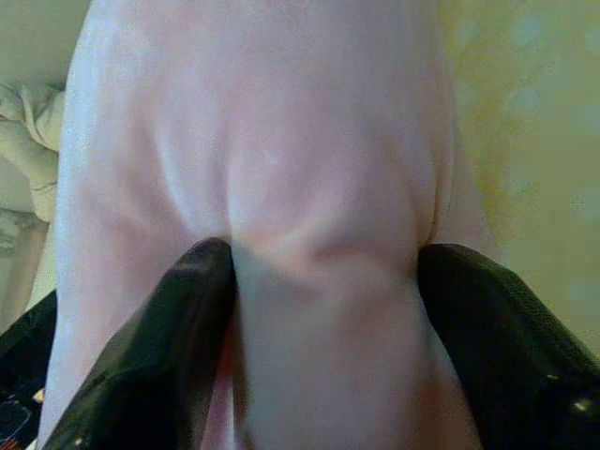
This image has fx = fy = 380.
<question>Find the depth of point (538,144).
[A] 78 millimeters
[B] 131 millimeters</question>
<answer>B</answer>
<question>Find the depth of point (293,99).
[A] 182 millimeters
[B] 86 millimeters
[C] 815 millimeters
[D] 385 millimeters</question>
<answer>B</answer>
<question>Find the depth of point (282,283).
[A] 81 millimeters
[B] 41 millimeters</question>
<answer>A</answer>
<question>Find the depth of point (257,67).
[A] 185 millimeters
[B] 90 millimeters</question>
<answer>B</answer>
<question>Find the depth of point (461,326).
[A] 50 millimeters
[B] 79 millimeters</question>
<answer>B</answer>
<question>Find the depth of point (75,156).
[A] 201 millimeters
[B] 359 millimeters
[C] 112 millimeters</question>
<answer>C</answer>
